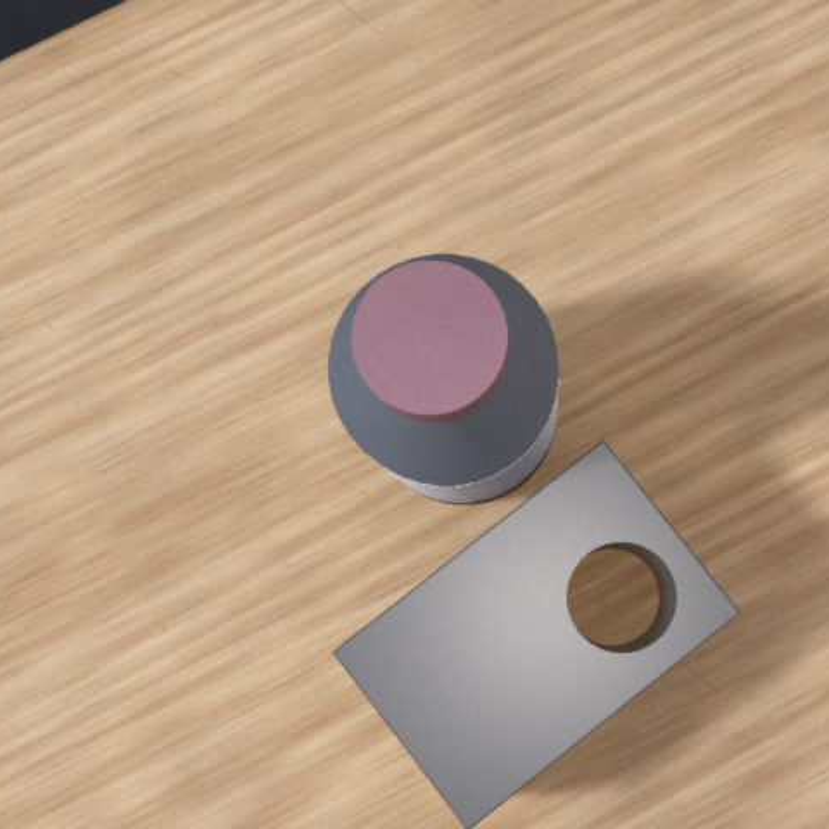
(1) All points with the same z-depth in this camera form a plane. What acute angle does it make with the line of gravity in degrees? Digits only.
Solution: 81
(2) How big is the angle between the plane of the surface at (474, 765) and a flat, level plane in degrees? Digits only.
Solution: 0
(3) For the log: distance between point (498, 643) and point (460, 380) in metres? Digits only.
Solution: 0.08
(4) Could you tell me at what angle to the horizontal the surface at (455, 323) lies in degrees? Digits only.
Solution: 0
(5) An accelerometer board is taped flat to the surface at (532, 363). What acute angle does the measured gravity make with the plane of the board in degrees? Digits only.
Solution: 26
